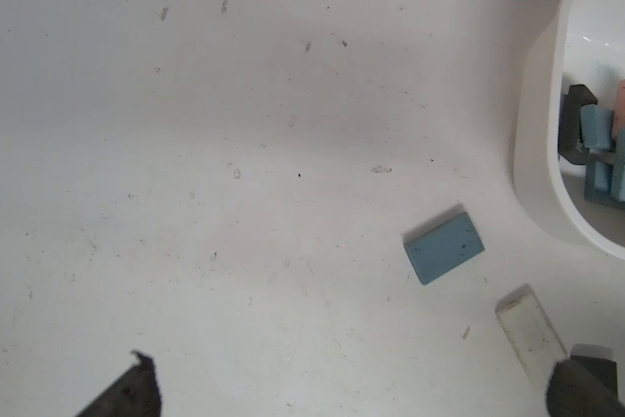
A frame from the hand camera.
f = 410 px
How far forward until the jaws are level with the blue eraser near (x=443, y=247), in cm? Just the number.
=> 13.5
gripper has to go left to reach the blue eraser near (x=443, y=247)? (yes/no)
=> no
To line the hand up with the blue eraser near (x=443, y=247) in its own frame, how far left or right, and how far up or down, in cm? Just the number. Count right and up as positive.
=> [5.8, -7.5]
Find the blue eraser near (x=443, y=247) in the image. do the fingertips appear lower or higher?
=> lower
